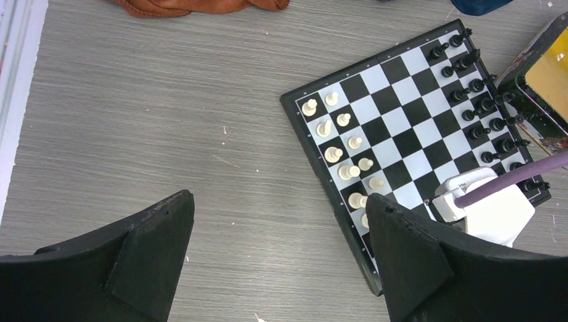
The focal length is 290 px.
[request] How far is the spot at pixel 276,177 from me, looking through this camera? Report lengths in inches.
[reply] 14.8 in from the camera.
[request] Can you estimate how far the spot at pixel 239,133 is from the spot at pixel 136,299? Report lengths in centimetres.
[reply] About 29.6 cm.
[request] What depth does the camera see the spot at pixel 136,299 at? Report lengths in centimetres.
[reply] About 9.1 cm from the camera.
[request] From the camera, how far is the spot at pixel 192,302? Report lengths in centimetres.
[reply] It's 35.1 cm away.
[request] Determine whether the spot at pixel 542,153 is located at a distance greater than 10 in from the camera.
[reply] Yes
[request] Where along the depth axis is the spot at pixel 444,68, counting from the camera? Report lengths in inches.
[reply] That's 15.4 in.
